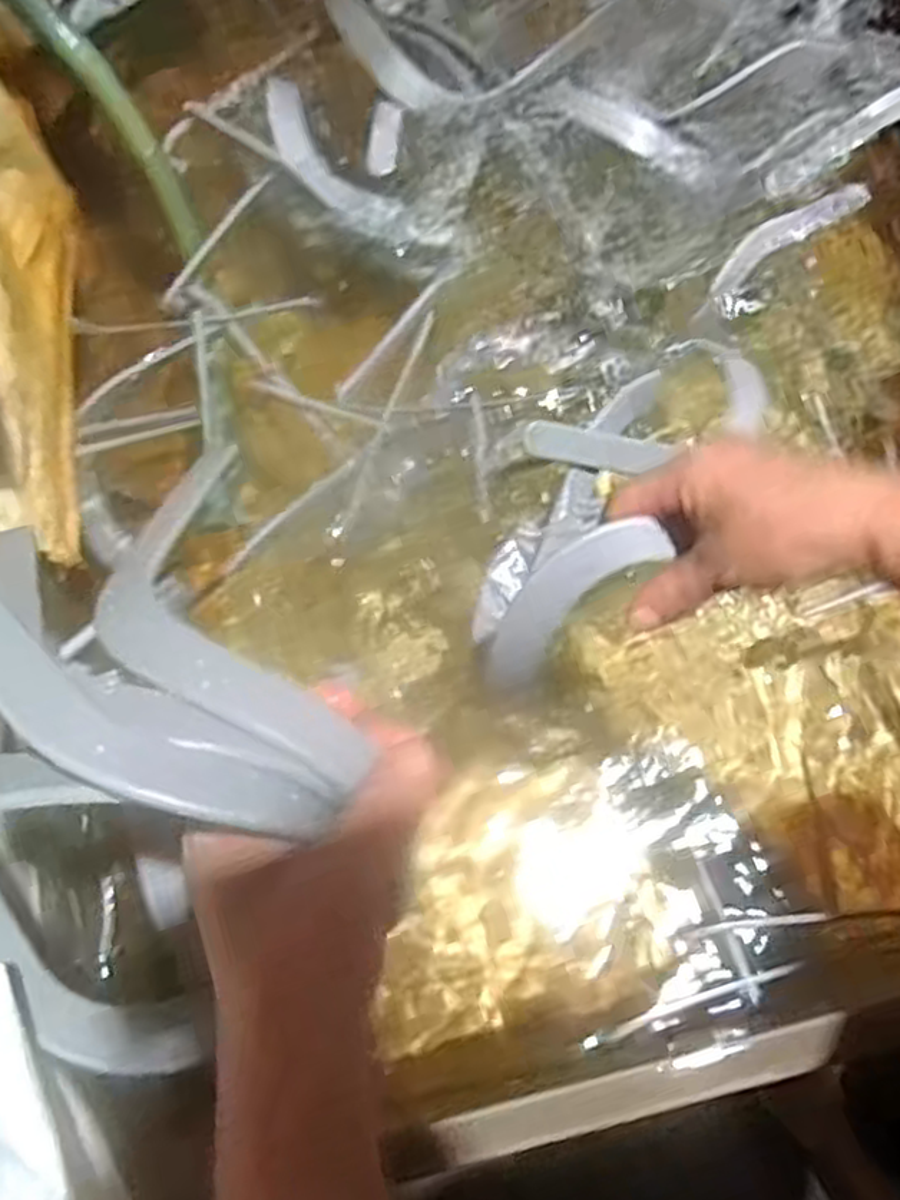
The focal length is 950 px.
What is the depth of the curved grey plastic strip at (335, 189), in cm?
69.8
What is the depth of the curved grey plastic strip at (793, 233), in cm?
69.1
